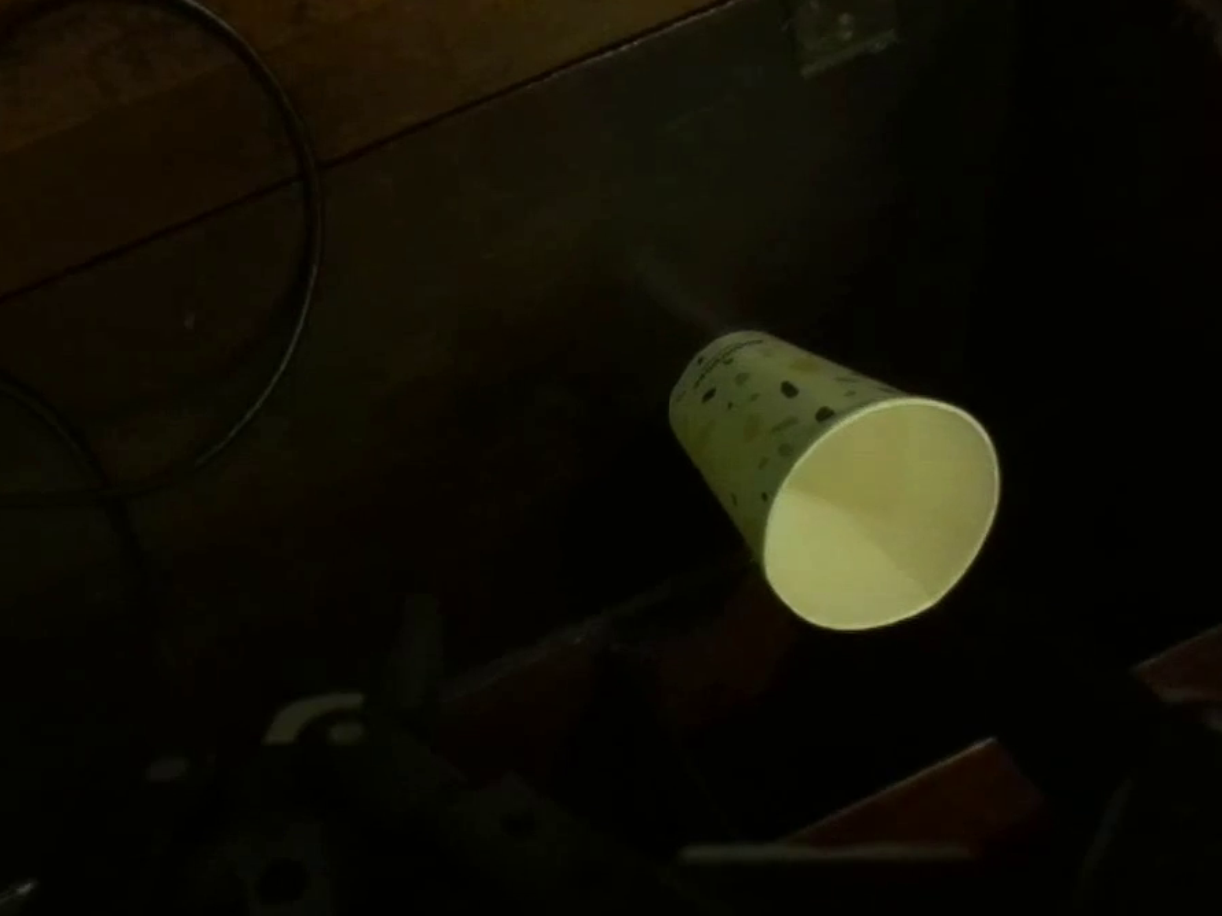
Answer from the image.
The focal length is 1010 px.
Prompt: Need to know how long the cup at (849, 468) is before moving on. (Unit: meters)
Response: 0.115 m

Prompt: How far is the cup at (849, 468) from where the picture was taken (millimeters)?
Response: 372 mm

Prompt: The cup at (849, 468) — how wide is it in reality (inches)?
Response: 3.0 in

